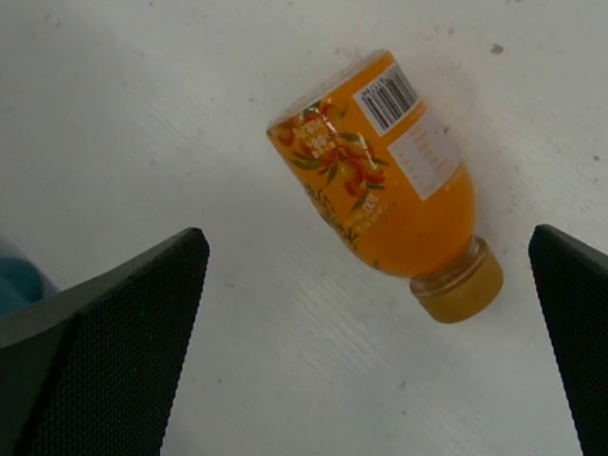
From the camera, how far is the orange bottle located at (381, 178)? Tell me briefly.
The depth is 8.3 inches.
gripper axis vs the orange bottle located at (381, 178): inside 1 inch?
no
